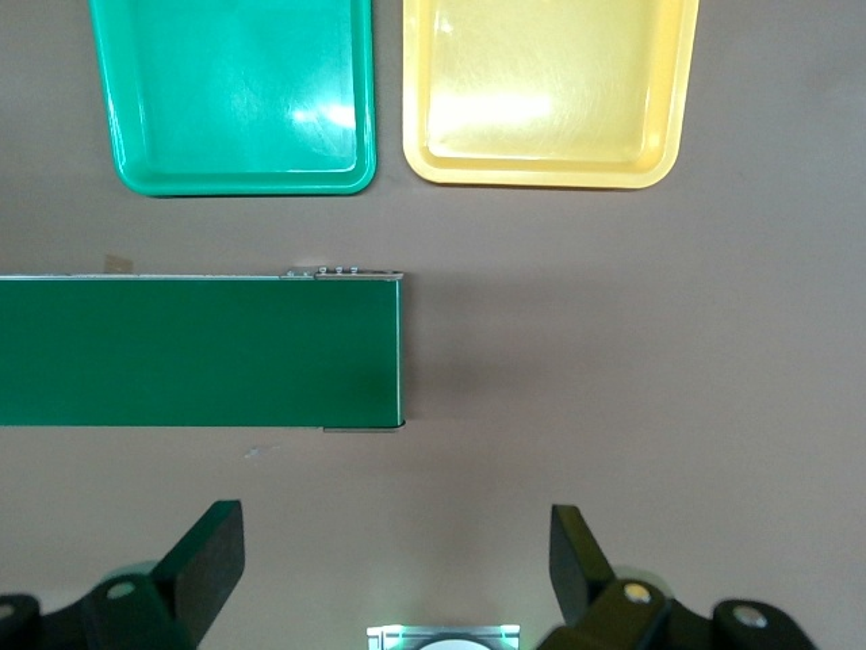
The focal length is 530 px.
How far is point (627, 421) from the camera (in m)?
0.60
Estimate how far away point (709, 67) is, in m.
0.51
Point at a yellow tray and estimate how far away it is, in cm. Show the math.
Location: (560, 94)
Edges: (403, 94), (685, 94)
Size in pixels = 685 - 403 = 282 px
Real size: about 26.5 cm
Distance = focal length * real size / size in pixels = 530 * 26.5 / 282 = 49.8 cm
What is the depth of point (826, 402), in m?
0.60
